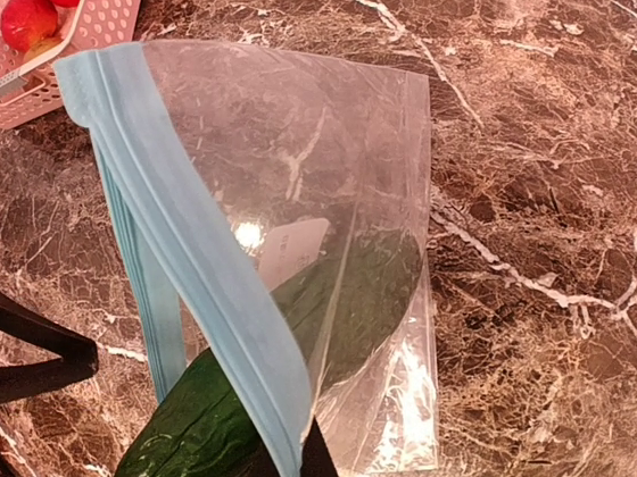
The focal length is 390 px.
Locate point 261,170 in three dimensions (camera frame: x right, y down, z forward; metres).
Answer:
(-0.039, -0.046, 0.259)

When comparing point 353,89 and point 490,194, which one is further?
point 353,89

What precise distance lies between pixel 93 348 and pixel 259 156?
0.17 m

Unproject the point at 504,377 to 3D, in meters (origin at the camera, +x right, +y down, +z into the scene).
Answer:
(0.112, 0.083, 0.205)

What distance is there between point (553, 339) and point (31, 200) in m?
0.45

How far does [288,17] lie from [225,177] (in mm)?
143

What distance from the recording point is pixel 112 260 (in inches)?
10.84

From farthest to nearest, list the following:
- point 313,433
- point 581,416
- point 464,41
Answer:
point 464,41 > point 581,416 > point 313,433

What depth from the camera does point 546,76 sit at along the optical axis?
0.745 feet

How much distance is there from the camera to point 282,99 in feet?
0.87

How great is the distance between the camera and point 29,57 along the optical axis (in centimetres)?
30.9

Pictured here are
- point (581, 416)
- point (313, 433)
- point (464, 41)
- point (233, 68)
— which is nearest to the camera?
point (313, 433)

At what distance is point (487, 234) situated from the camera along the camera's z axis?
0.22 m

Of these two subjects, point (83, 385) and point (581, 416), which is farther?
point (83, 385)

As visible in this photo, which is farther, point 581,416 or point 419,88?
point 419,88

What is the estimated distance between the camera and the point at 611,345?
0.19 metres

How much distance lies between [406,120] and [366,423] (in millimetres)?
193

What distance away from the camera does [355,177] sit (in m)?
0.25

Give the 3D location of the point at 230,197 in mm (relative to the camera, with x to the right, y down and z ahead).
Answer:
(-60, -28, 259)

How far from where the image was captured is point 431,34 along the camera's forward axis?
250mm

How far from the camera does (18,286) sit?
0.979ft

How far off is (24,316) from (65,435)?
24.2 cm
